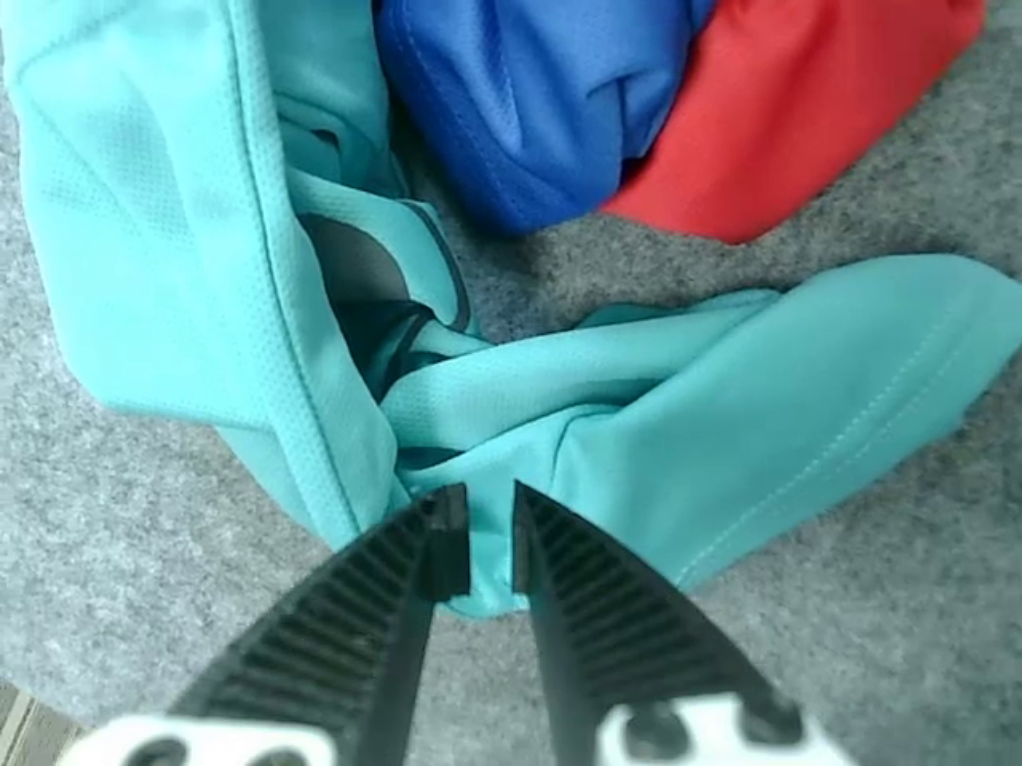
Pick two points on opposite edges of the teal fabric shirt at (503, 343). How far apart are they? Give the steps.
Physical size ≈ 19.8 cm
Edges: (21, 136), (850, 492)
Apparent size = √((850 - 21)² + (492 - 136)²) = 902 px
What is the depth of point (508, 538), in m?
0.17
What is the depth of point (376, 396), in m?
0.17
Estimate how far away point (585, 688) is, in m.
0.08
